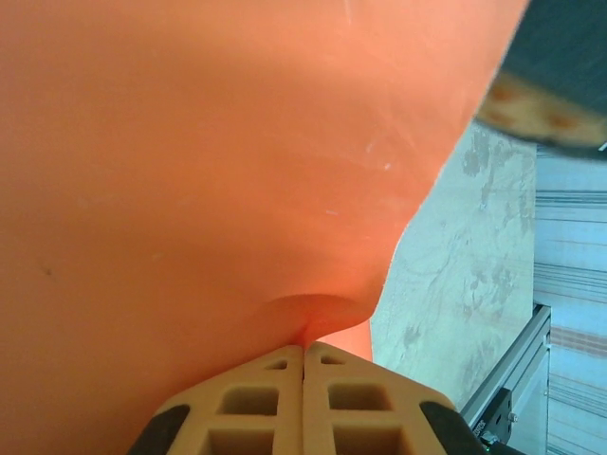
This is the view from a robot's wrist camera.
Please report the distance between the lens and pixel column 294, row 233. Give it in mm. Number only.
80
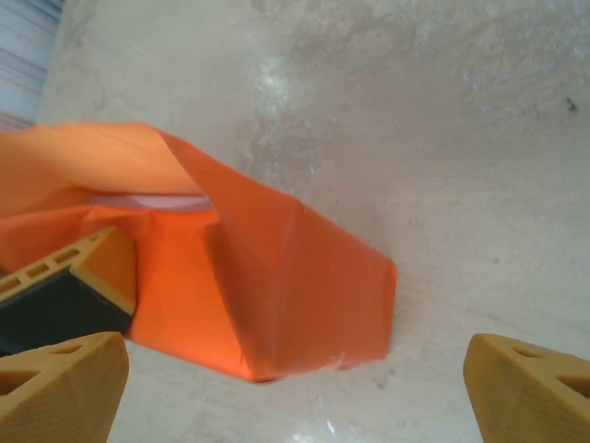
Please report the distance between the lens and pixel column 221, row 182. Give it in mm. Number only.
107
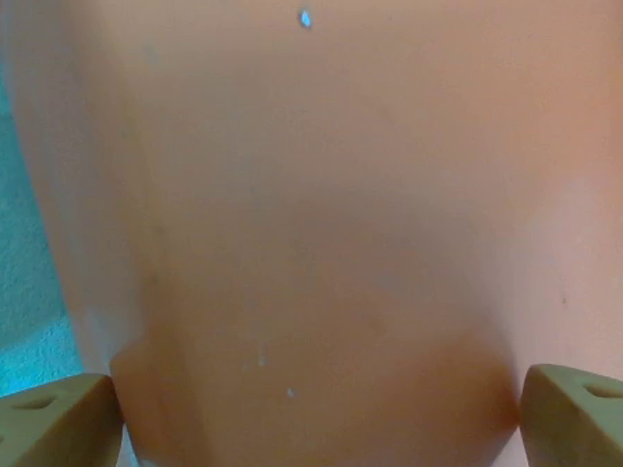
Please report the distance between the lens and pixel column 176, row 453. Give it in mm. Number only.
77
